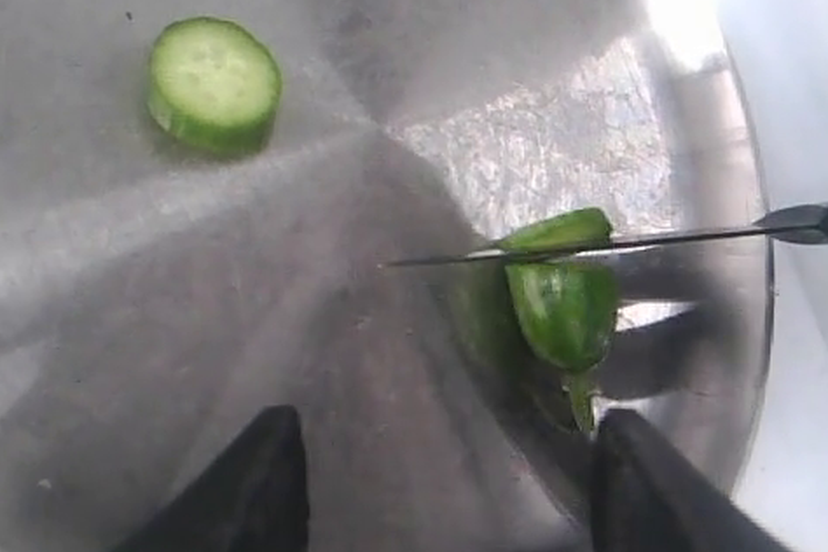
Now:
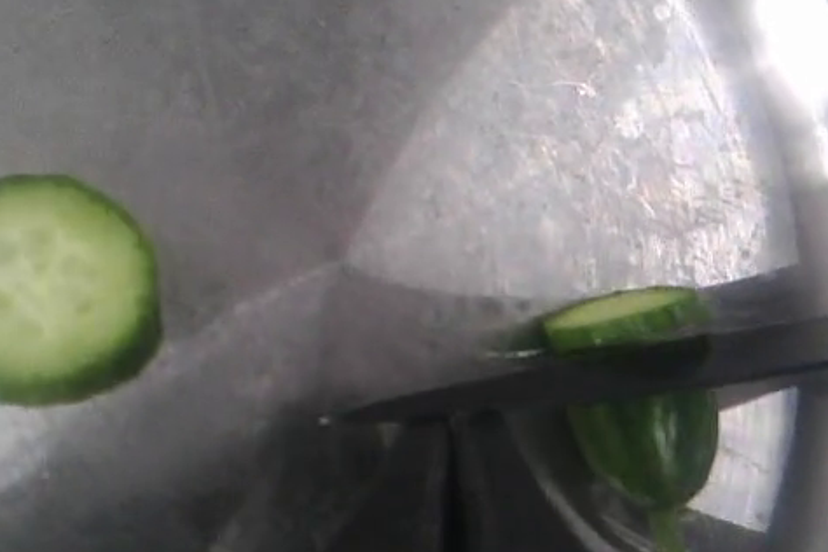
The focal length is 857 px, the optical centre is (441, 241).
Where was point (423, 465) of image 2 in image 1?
on the gripper
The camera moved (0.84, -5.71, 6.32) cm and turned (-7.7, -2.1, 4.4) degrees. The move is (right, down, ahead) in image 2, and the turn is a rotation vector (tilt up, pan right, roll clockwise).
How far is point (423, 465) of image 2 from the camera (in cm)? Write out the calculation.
Match in image 1: it moves with the camera, so can't triangulate
Estimated depth ≈ 9.7 cm
